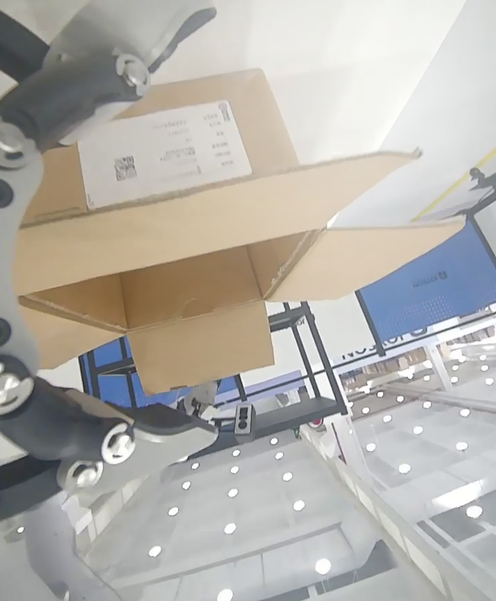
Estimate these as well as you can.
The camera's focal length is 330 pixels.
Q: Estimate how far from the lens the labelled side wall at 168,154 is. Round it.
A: 0.2 metres
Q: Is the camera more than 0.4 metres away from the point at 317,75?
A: no
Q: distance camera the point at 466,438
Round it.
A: 5.6 metres
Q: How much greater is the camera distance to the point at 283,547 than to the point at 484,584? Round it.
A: 1.4 metres
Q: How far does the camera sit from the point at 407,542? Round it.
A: 4.2 metres
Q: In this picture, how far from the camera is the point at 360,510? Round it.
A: 5.3 metres
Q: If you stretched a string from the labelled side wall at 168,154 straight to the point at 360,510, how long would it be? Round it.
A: 6.3 metres
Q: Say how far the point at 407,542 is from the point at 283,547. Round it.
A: 1.7 metres
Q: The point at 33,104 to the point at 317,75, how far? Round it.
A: 0.3 metres
